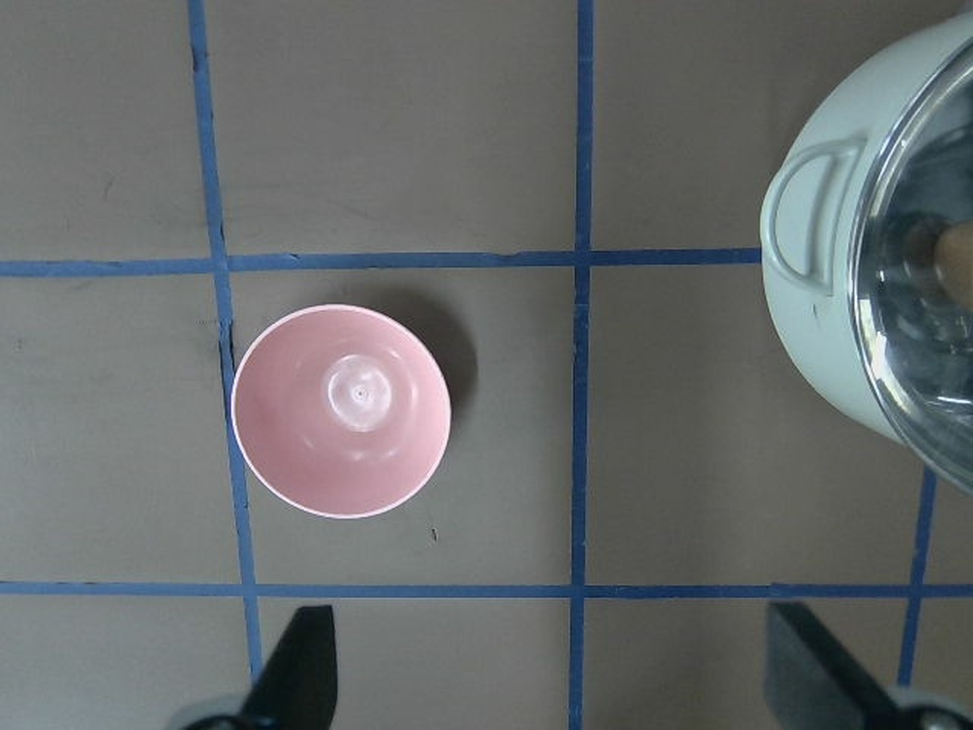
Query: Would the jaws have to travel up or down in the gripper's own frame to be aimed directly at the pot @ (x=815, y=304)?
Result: To aim directly at the pot @ (x=815, y=304), the end effector must shift, in its own frame, up.
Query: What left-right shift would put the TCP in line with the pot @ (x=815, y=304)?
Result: The side-to-side move that centers the gripper on the pot @ (x=815, y=304) is 0.163 meters to the right.
